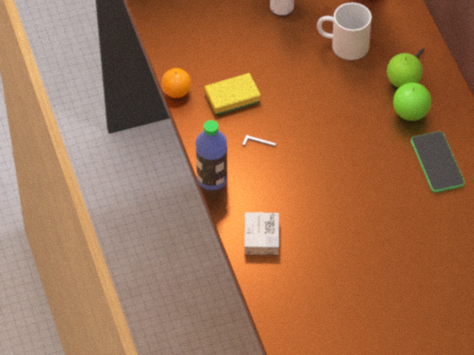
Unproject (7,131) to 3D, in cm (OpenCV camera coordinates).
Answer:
(-61.4, -12.4, 530.8)

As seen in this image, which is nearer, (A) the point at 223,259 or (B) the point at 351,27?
(B) the point at 351,27

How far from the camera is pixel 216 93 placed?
14.139 feet

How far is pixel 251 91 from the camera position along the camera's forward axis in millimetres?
4313

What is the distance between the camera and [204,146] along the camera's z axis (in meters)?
4.082

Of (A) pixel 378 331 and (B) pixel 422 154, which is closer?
(A) pixel 378 331

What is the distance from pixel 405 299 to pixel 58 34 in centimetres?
184.2

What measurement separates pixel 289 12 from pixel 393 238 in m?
0.659

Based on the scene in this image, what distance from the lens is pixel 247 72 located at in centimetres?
438.2

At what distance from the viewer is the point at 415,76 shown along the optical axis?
169.48 inches

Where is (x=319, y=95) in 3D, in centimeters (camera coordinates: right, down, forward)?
(18.1, -17.9, 434.0)

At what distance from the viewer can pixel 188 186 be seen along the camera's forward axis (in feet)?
17.040

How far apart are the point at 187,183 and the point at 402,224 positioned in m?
1.176

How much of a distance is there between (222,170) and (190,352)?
86.5 centimetres

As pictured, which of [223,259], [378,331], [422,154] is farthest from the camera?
[223,259]

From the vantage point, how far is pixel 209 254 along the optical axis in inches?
199.17

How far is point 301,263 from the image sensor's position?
160.11 inches

